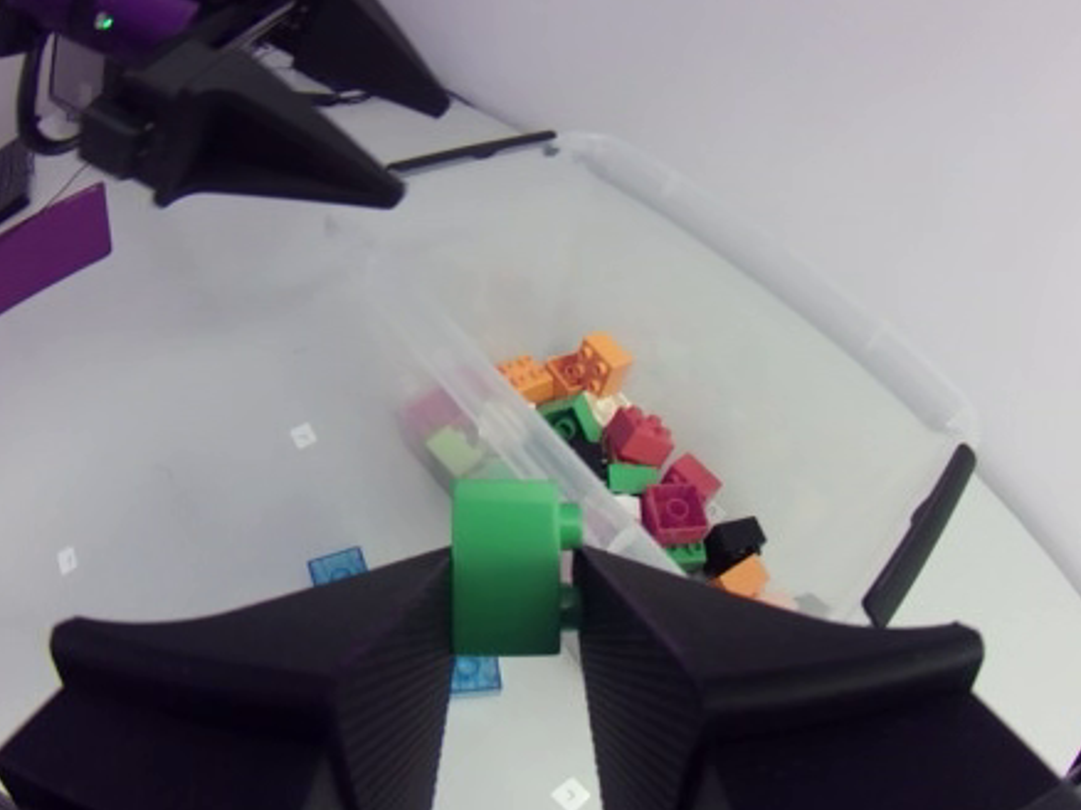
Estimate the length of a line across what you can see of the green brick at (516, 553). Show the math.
True size ≈ 3.3 cm
Opposite edges: (514, 480), (520, 655)
Apparent size = √((520 - 514)² + (655 - 480)²) = 175 px
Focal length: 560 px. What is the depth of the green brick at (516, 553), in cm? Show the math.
Depth = focal length × true size / apparent size = 560 × 3.3 / 175 = 10.6 cm
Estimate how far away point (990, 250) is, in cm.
34.1
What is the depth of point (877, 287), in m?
0.452
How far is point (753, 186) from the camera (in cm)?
51.2
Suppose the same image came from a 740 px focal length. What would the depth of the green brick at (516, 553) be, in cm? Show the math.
Depth = focal length × true size / apparent size = 740 × 3.3 / 175 = 14.0 cm
